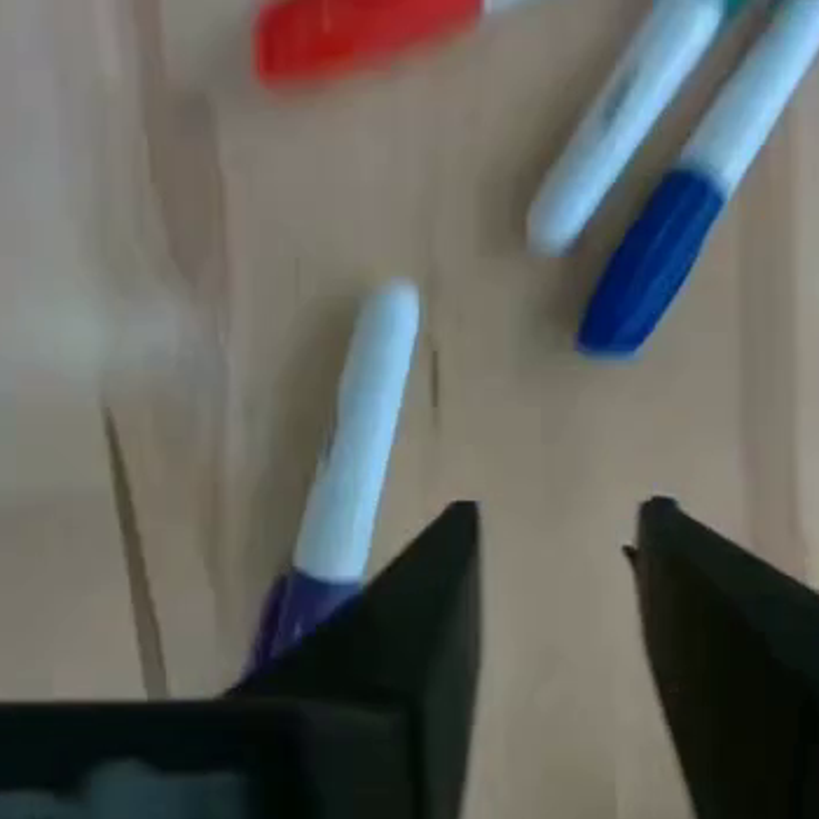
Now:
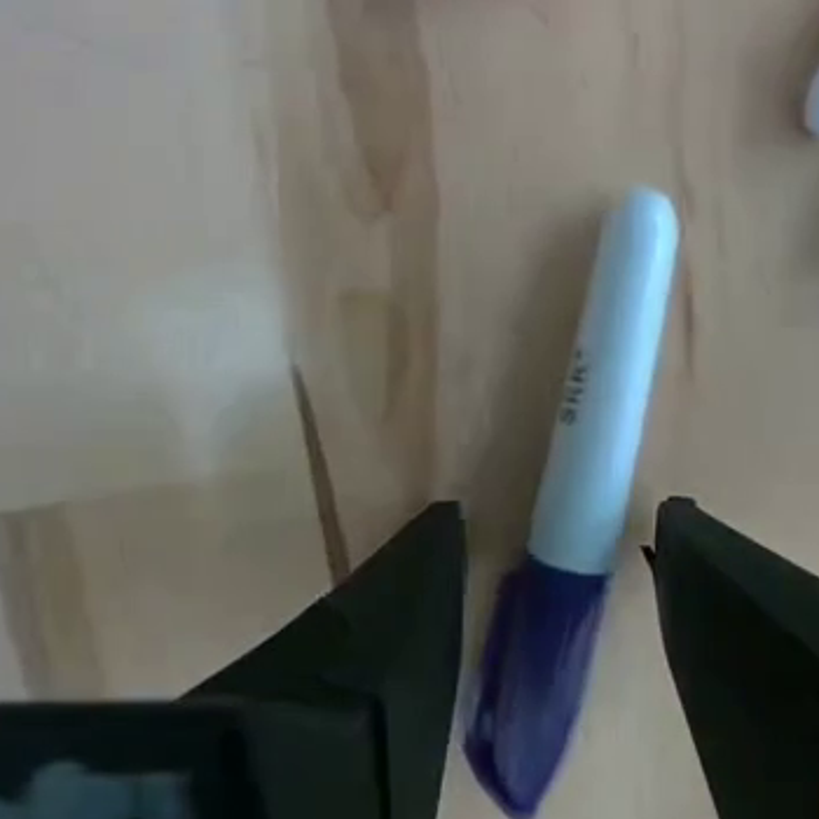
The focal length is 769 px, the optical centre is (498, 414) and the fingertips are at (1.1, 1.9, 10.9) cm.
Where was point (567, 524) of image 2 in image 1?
[326, 544]
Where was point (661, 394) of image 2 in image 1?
[407, 439]
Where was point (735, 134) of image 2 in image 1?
[476, 243]
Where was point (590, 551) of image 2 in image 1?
[343, 566]
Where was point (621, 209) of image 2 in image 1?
[378, 295]
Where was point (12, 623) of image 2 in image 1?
out of view
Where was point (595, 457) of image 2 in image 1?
[349, 491]
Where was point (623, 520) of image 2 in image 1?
[369, 542]
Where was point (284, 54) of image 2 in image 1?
[110, 148]
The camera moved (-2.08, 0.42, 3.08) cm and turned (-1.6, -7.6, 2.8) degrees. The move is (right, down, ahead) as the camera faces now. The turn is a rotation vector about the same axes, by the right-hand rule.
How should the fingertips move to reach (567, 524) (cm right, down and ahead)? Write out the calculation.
Match in image 1: (326, 544)
Lens distortion: small
Without the rotation = (326, 544) rotated by (1.6, 7.6, -2.8) degrees = (437, 525)
Parallax in x = 437 - 567 = -130 px
Pixels from centre = 437 - 498 = -61 px
Depth = (focal length × move right - pixels from centre × move ahead) / parallax = (769 × (-2.08) - (-61) × 3.08) / (-130) = (-1599.52 - (-187.88)) / (-130) = -1411.64 / (-130) = 10.9 cm
Right of the camera = (x - centre x) × depth / focal length = (567 - 498) × 10.9 / 769 = 1.0 cm
Down from the camera = (y - centre y) × depth / focal length = (524 - 414) × 10.9 / 769 = 1.6 cm
From the fingertips = (right, down, depth) - fingertips = (1.0, 1.6, 10.9) - (1.1, 1.9, 10.9) = (-0.1, -0.3, 0.0) cm
Between the fingers? yes
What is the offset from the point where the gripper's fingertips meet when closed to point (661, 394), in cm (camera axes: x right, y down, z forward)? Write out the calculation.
Match in image 1: (407, 439)
Lens distortion: small
Without the rotation = (407, 439) rotated by (1.6, 7.6, -2.8) degrees = (510, 419)
Parallax in x = 510 - 661 = -151 px
Pixels from centre = 510 - 498 = 12 px
Depth = (focal length × move right - pixels from centre × move ahead) / parallax = (769 × (-2.08) - 12 × 3.08) / (-151) = (-1599.52 - 36.96) / (-151) = -1636.48 / (-151) = 10.8 cm
Right of the camera = (x - centre x) × depth / focal length = (661 - 498) × 10.8 / 769 = 2.3 cm
Down from the camera = (y - centre y) × depth / focal length = (394 - 414) × 10.8 / 769 = -0.3 cm
From the fingertips = (right, down, depth) - fingertips = (2.3, -0.3, 10.8) - (1.1, 1.9, 10.9) = (1.2, -2.2, -0.1) cm
Between the fingers? no
